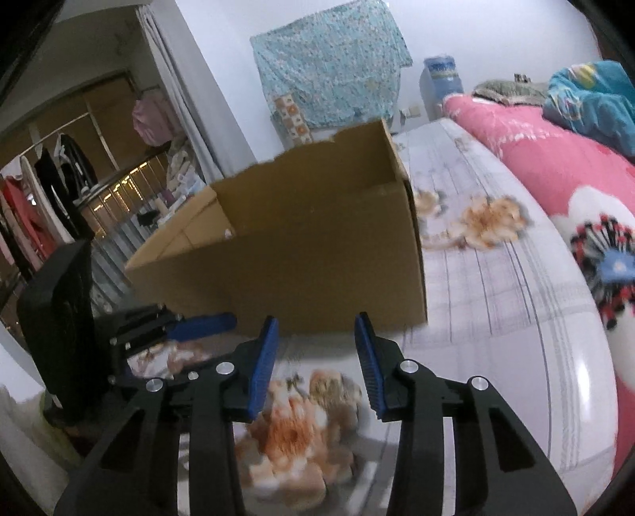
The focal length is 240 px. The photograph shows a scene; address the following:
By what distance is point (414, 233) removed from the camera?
11.5 centimetres

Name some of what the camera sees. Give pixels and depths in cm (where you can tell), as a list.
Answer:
- blue patterned cloth (330, 60): 151.3 cm
- blue blanket (591, 103)
- pink quilt (556, 167)

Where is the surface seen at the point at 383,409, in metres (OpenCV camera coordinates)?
(0.021, 0.045, 0.063)

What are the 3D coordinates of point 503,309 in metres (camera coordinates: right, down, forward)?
(0.129, 0.032, 0.128)

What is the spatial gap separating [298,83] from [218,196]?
6.544 ft

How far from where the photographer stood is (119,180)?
190.7 centimetres

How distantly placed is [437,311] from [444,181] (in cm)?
21.7

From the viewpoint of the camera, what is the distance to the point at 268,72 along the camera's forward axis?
66.99 inches

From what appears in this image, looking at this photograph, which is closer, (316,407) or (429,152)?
(316,407)

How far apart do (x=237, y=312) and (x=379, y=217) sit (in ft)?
0.482

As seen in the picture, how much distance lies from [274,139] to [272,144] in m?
0.073

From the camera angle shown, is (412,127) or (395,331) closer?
(395,331)

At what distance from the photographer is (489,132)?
33.0 cm

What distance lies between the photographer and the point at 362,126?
26.8cm

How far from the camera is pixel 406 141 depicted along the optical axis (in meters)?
0.519

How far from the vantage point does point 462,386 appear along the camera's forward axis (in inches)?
2.57

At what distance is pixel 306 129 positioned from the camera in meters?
1.897

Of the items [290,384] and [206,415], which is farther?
[290,384]
